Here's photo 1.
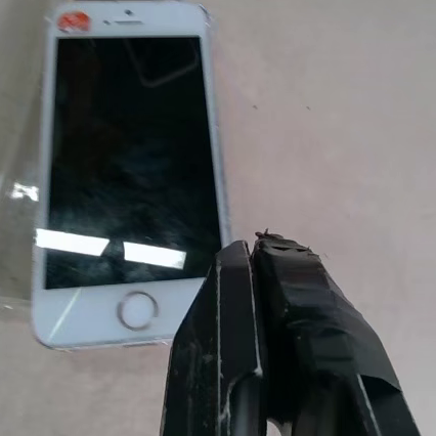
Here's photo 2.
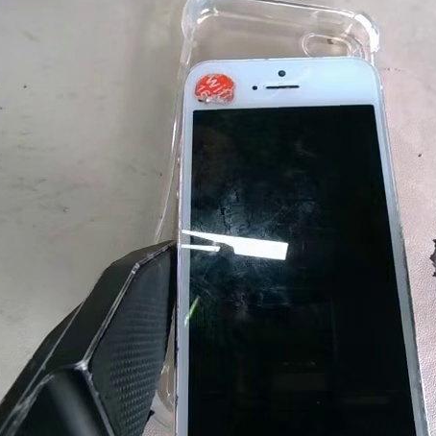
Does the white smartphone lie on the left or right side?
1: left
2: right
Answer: 2
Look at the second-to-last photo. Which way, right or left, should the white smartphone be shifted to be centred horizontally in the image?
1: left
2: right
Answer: 2
